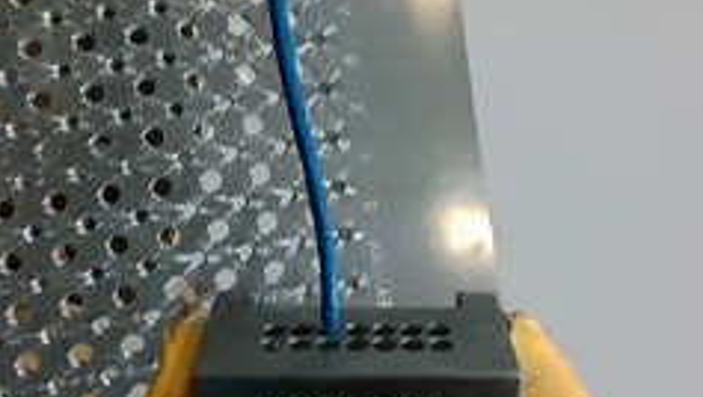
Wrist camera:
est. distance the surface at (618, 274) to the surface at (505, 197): 6.3 cm
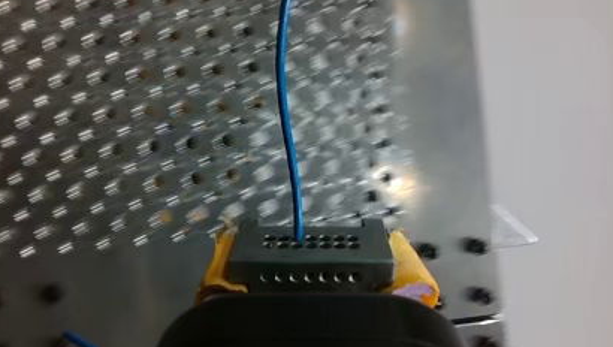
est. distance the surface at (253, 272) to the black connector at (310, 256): 1.4 cm
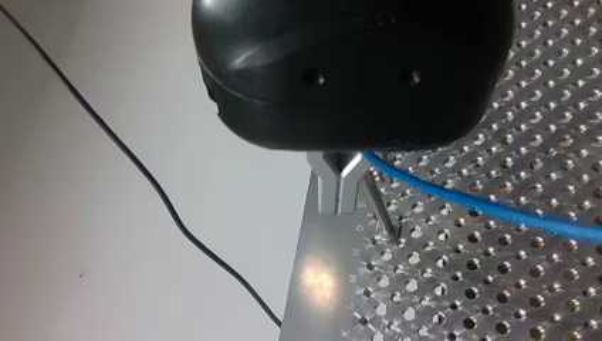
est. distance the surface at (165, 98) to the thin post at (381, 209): 118.4 cm
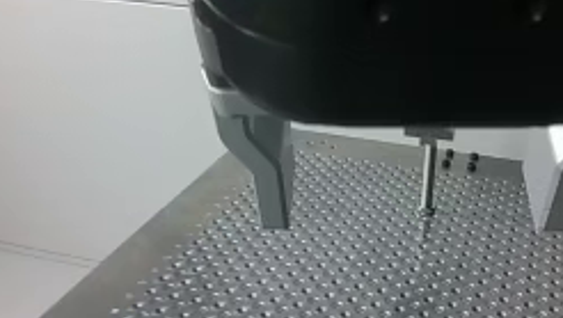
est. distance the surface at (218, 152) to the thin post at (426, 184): 87.1 cm
